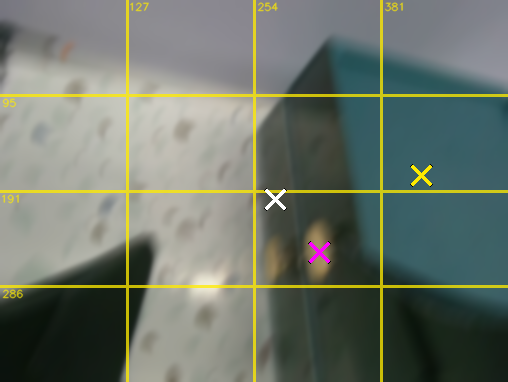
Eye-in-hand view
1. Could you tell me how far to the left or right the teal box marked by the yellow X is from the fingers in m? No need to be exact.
0.14 to the right
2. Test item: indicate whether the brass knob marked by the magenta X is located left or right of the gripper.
right
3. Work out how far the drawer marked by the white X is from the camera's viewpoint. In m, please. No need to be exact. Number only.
0.33
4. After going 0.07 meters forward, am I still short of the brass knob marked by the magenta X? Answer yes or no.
No.
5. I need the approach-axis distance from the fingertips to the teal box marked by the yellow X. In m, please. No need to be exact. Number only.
0.09
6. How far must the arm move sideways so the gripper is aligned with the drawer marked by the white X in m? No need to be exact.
0.03 to the right
